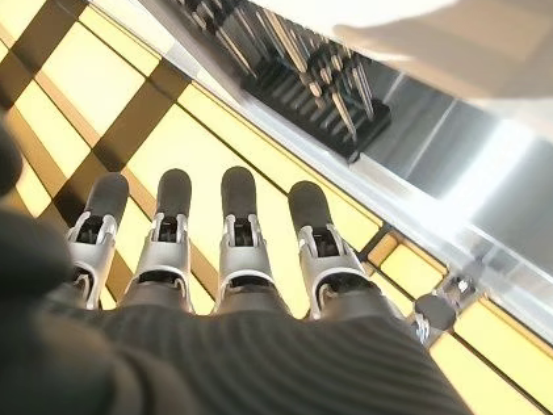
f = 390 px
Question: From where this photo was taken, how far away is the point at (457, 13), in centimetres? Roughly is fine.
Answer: 10

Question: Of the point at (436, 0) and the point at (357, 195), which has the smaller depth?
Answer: point at (436, 0)

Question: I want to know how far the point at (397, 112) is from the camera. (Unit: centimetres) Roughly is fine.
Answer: 52

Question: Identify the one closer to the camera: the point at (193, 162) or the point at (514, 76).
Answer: point at (514, 76)

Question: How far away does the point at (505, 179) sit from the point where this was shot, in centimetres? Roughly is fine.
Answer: 46

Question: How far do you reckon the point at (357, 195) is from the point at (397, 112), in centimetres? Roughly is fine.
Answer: 12

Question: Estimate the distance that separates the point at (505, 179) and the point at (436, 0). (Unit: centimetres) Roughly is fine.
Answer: 41

